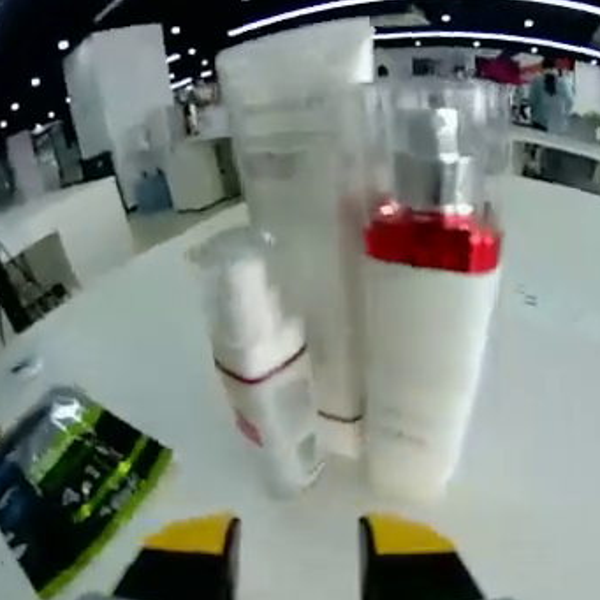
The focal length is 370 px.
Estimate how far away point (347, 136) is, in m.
0.09
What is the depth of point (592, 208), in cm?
46.8
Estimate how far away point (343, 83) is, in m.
0.08
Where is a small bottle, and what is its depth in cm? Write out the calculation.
Position in the image: (261, 356)
Edge pixels: (222, 379), (308, 362)
Size in the image = √((308 − 222)² + (379 − 362)²) = 88 px
Real size ≈ 3.0 cm
Depth = focal length × real size / size in the image = 370 × 3.0 / 88 = 12.6 cm
